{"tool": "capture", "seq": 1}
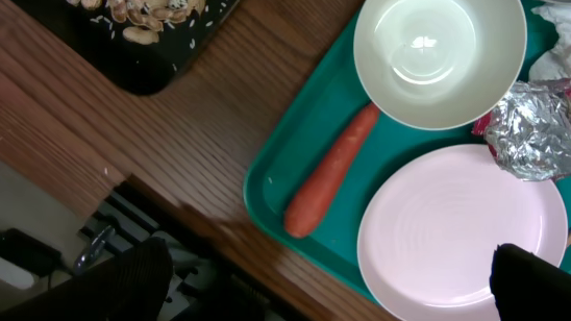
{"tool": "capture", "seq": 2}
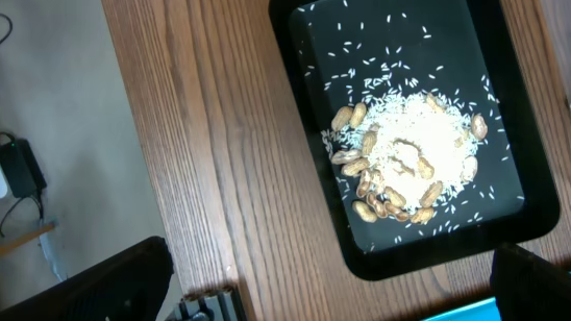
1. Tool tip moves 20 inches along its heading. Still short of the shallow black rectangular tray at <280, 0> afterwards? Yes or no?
No.
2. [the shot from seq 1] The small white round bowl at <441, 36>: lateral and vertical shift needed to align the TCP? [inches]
Right by 3.5 inches; up by 1.0 inches.
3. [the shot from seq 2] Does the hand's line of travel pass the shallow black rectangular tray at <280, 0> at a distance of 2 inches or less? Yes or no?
No.
